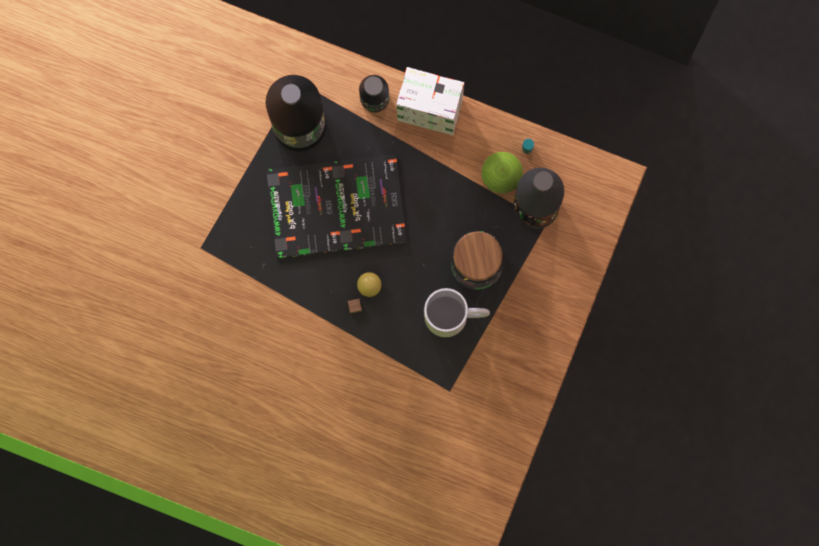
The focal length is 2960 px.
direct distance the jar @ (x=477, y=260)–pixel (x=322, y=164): 0.33 metres
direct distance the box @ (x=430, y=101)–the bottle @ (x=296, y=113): 0.24 metres
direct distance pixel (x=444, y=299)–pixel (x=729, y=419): 0.84 metres
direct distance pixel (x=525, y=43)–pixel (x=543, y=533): 0.92 metres
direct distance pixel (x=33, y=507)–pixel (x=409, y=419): 0.95 metres
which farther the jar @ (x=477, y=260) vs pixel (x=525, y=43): Pixel (x=525, y=43)
